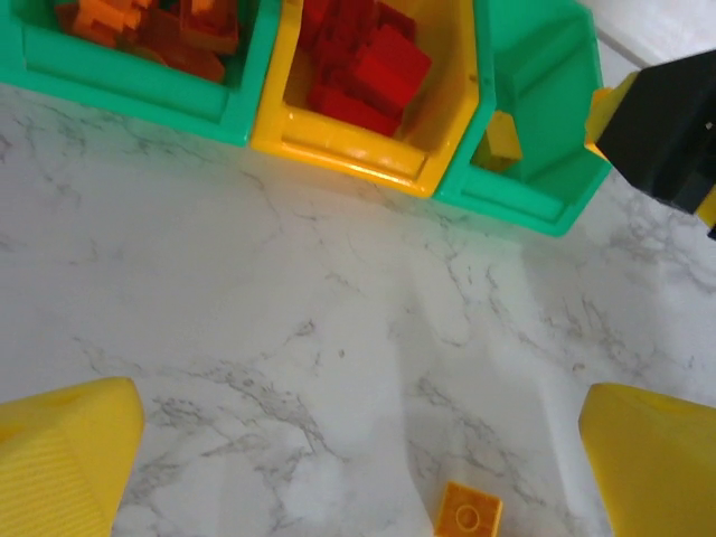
### Robot, is the yellow container @ (408, 161) under 500 mm from your finger tips? Return a boolean.
true

### Robot, is the green container @ (46, 60) under 100 mm from your finger tips? Return a boolean.
false

### Robot, is the lego @ (471, 511) under 100 mm from your finger tips? Return a boolean.
false

